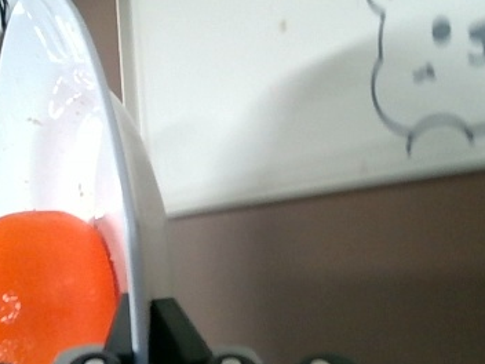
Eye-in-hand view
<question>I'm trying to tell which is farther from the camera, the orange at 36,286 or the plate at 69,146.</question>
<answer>The plate</answer>
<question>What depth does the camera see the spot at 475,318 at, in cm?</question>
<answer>23.2 cm</answer>
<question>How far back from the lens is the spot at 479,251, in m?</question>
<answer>0.229 m</answer>
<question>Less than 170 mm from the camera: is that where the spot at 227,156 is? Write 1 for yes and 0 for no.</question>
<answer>0</answer>
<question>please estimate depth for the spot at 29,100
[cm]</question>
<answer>24.3 cm</answer>
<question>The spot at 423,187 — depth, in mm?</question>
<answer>247 mm</answer>
